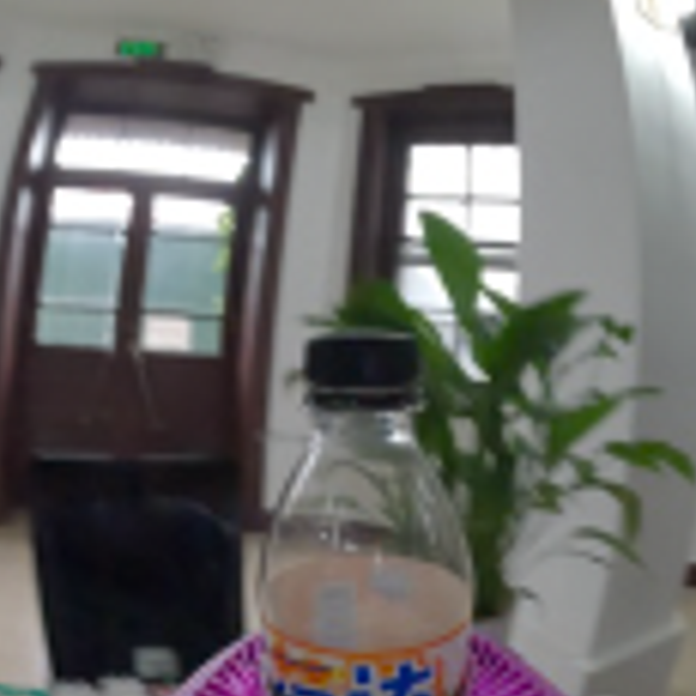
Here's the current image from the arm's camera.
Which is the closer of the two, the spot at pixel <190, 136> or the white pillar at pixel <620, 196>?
The white pillar at pixel <620, 196>

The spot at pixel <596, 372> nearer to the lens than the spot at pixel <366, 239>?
Yes

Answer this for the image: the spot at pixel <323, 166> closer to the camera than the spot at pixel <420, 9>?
No

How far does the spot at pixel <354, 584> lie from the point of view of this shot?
0.09 m

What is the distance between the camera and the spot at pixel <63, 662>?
0.71 m

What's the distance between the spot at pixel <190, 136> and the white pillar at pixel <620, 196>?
3.31 m

